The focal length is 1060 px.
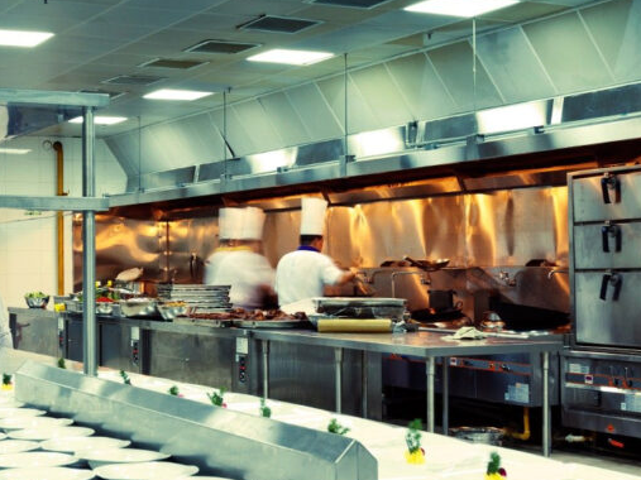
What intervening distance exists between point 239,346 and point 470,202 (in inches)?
98.5

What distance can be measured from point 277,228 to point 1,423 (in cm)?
845

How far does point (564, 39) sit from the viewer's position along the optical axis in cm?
797

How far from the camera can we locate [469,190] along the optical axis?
8.77 m

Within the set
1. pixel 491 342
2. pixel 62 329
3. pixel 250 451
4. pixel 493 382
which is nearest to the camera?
pixel 250 451

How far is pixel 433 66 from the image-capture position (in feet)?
29.9

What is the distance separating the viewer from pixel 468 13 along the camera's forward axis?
7844 mm

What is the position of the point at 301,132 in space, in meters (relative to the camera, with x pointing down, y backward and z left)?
(-1.10, -10.88, 0.20)

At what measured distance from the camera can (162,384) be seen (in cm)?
363

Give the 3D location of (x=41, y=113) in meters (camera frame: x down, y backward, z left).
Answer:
(-0.40, -3.26, 0.87)

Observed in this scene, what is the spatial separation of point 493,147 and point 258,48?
220 cm

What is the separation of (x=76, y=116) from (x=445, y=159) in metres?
5.28

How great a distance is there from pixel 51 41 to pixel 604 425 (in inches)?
196

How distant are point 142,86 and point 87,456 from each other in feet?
27.9

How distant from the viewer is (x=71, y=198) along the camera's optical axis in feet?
10.00

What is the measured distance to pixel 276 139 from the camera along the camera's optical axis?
1126 cm

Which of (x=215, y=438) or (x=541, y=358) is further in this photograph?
(x=541, y=358)

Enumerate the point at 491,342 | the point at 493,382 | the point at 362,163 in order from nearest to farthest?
the point at 491,342, the point at 493,382, the point at 362,163

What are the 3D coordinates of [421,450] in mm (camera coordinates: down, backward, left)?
(499, -2531, -238)

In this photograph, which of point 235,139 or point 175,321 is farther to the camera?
point 235,139

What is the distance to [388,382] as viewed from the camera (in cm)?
876

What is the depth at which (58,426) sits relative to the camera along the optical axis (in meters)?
2.74
